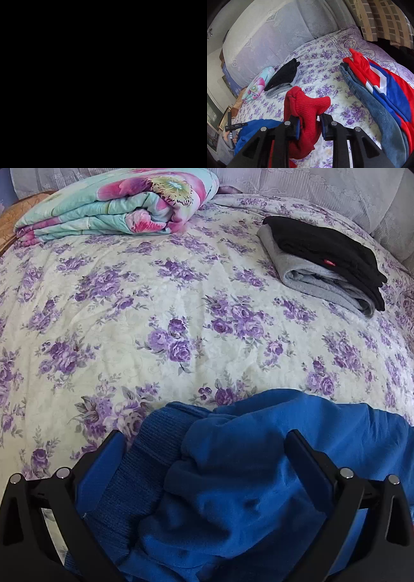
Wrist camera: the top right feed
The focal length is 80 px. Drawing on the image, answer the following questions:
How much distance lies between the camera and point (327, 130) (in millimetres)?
70

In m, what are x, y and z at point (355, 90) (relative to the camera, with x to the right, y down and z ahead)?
(0.122, 0.006, 0.193)

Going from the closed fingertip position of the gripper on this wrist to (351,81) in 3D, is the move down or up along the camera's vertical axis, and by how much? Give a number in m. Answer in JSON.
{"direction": "up", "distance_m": 0.055}

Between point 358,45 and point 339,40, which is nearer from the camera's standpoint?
point 358,45

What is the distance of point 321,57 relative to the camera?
1.882ft

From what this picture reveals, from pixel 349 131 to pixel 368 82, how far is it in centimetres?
19.0

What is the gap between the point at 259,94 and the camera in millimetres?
621

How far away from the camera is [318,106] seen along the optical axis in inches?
3.74

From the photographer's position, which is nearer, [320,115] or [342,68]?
[320,115]

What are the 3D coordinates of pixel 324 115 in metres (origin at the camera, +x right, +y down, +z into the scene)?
(0.017, 0.035, 0.094)

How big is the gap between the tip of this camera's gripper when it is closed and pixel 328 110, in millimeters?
123

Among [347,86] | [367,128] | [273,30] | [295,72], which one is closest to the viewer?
[367,128]

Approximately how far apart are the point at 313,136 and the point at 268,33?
3.155 ft

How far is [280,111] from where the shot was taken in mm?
336

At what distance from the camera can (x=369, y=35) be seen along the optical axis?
0.261 metres

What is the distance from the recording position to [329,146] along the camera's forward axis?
149 millimetres

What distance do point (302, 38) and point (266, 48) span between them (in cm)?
43.9

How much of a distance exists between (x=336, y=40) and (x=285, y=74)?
0.444 m

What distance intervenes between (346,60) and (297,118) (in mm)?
311

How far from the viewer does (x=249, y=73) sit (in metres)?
0.912

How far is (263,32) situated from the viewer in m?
0.604

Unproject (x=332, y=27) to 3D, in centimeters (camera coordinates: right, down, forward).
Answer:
(19.6, -55.5, 54.5)

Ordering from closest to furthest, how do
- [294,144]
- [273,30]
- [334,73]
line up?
[294,144], [334,73], [273,30]

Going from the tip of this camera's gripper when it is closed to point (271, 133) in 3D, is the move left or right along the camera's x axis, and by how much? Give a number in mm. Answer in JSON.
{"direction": "left", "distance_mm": 40}

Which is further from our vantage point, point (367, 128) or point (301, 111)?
point (367, 128)

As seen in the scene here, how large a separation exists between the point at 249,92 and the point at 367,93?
2.838 ft

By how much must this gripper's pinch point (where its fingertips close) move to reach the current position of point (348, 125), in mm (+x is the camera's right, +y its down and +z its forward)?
(93, 57, 40)
